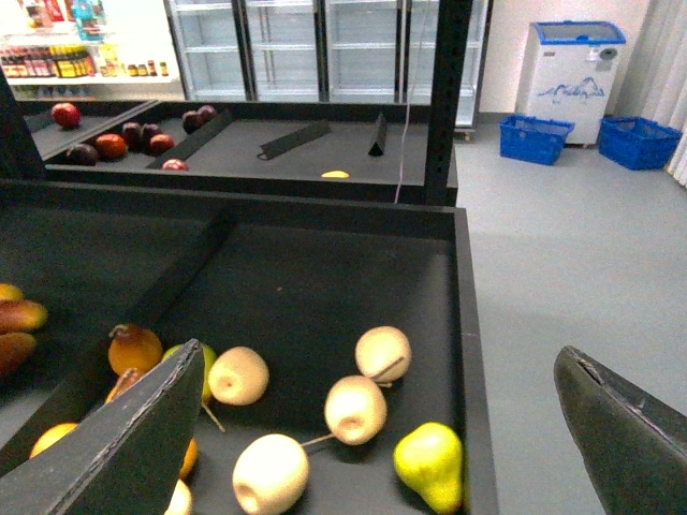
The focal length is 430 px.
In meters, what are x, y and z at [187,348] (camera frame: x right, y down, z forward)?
(-0.034, 0.019, 0.093)

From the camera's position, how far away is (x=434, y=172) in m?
0.950

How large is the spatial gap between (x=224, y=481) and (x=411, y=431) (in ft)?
0.755

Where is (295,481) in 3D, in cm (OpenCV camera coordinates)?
(-5.1, 23.2, 45.1)

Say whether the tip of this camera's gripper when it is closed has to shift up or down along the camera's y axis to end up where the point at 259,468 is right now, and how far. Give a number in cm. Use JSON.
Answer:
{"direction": "down", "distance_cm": 19.3}

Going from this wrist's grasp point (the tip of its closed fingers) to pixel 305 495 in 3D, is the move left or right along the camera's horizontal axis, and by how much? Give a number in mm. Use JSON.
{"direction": "left", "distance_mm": 50}

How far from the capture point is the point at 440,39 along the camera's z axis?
2.569 feet

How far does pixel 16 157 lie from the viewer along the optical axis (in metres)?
1.063

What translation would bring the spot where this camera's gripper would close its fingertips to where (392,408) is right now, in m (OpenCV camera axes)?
(0.058, 0.173, 0.473)

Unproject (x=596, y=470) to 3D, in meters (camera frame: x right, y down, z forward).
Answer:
(0.052, 0.042, 0.086)

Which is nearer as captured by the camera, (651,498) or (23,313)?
(651,498)

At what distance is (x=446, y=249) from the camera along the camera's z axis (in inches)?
35.94

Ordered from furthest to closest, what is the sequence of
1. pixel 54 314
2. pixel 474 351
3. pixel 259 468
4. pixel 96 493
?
pixel 54 314
pixel 474 351
pixel 259 468
pixel 96 493

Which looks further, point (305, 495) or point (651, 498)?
point (305, 495)

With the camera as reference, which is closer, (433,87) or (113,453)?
(113,453)

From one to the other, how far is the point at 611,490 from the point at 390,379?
0.524 m

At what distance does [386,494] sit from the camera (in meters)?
0.471

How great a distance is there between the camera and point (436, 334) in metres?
0.697

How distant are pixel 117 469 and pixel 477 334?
0.576 meters

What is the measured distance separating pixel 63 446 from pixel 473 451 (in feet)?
1.457

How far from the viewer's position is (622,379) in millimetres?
86

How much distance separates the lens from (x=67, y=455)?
6.5 cm

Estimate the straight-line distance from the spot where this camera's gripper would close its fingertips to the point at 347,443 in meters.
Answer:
0.456

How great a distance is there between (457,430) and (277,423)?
0.228m

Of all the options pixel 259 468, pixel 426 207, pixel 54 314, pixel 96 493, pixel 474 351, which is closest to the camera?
pixel 96 493

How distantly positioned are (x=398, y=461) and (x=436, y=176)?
2.147 ft

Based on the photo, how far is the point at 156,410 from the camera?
77 mm
